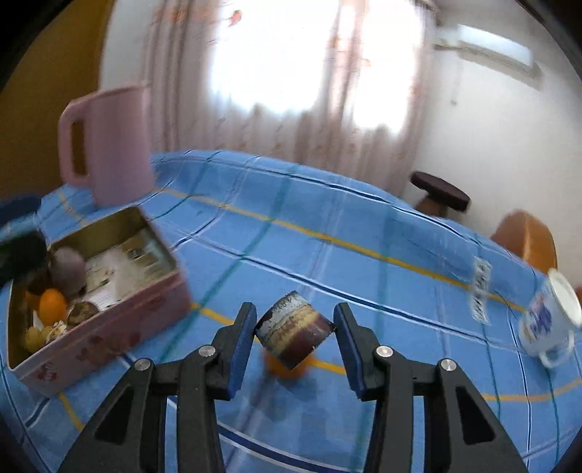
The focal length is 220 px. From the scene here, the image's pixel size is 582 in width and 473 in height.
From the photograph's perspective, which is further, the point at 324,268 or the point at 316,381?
the point at 324,268

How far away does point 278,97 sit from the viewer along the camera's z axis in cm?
97.5

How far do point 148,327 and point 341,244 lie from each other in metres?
0.229

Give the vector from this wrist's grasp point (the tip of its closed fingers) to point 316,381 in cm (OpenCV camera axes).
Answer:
(1.6, 6.0, 1.4)

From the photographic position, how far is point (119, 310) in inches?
4.52

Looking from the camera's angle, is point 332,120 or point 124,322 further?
point 332,120

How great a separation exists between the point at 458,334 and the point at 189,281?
292 millimetres

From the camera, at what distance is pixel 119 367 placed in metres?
0.116

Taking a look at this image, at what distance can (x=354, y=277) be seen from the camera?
23.8 centimetres

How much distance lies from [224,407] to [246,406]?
0.048 ft

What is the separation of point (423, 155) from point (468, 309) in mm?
2330

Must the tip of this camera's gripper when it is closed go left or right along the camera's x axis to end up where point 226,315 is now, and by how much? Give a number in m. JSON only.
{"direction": "left", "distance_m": 0.058}

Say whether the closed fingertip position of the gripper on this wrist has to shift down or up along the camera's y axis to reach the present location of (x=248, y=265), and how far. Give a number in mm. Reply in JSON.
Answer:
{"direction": "up", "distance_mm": 21}

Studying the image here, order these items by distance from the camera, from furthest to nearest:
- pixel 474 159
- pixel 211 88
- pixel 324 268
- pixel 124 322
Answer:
pixel 474 159 → pixel 211 88 → pixel 324 268 → pixel 124 322

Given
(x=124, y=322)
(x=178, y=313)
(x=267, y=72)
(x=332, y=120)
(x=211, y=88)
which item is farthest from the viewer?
(x=332, y=120)

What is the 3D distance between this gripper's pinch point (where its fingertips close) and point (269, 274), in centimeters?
10.2

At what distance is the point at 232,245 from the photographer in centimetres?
25.7

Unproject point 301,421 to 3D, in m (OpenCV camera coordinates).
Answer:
(0.005, 0.114, 0.117)

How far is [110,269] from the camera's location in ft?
0.620

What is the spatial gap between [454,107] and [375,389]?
8.486 ft

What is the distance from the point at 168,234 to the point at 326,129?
1.215m

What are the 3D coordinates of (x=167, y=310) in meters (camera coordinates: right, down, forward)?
(-0.099, 0.048, 0.152)

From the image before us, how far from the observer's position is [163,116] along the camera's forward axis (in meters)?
0.680

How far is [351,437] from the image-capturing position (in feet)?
0.354

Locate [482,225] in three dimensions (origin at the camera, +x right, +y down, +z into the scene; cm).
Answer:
(190.5, -25.7, 164.6)

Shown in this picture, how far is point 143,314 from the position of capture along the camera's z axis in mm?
133

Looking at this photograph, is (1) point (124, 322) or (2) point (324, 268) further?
(2) point (324, 268)
